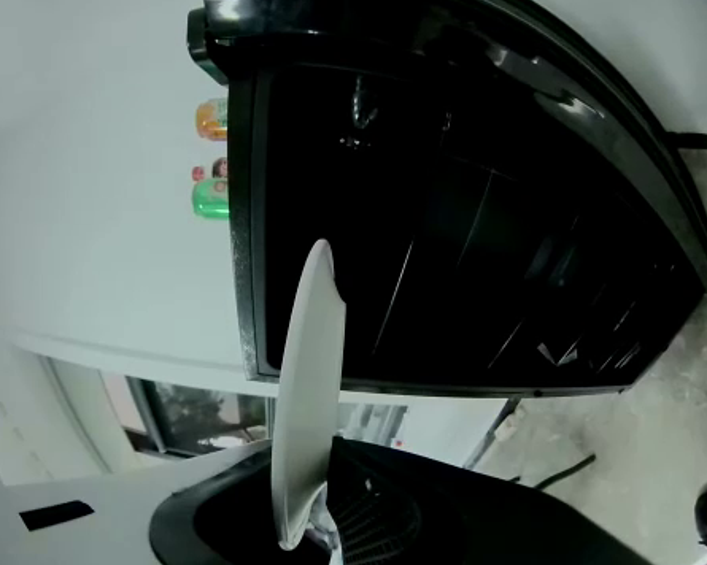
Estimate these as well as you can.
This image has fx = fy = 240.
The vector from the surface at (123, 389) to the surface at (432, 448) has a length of one hundred sixty-three centimetres.
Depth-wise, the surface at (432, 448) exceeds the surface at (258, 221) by seventy centimetres.
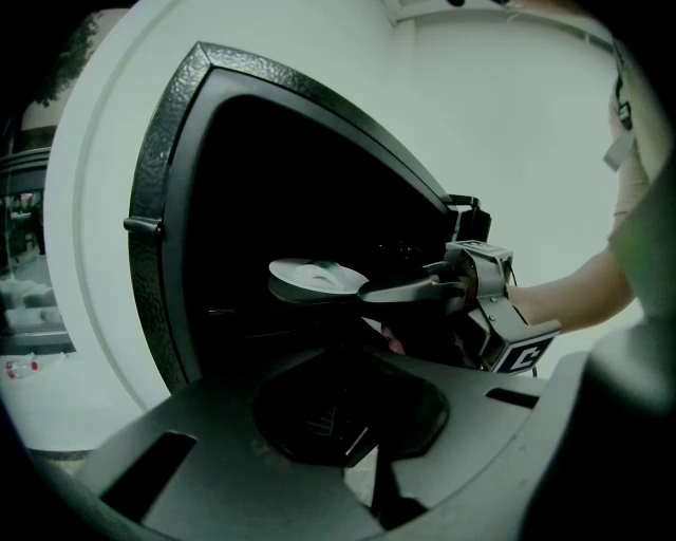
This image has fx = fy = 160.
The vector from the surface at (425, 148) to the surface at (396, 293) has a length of seventy-one centimetres.
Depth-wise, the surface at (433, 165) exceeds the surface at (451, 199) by thirty centimetres.
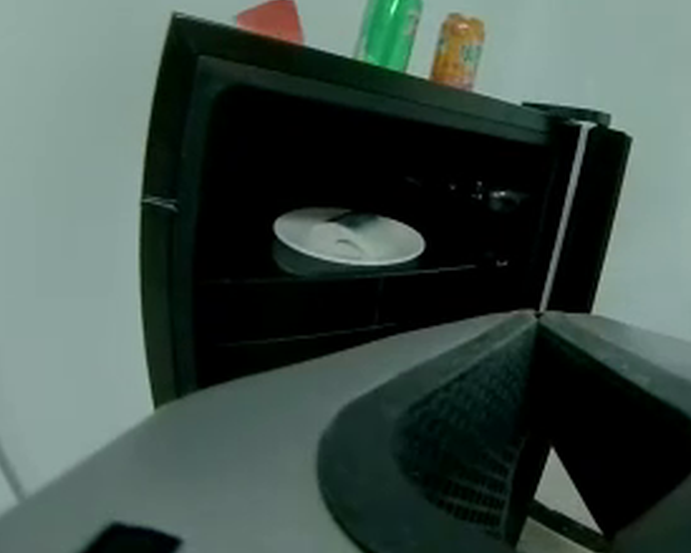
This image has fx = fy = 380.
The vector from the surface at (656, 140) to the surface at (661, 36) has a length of twenty-one centimetres.
